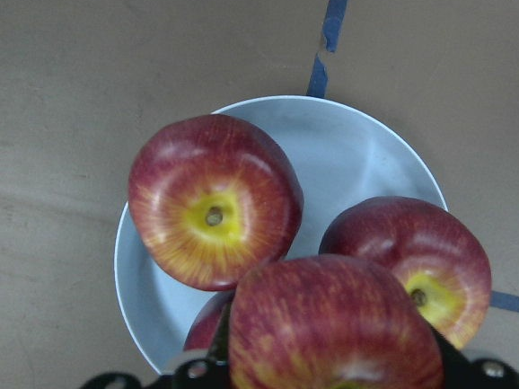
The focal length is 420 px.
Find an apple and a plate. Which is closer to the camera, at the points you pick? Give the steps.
Apple: at (332, 322), depth ≈ 10.6 cm
Plate: at (359, 141), depth ≈ 22.8 cm
Comparison: 10.6 < 22.8
Answer: apple
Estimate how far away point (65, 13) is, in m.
0.220
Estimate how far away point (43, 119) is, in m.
0.226
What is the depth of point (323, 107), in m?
0.216
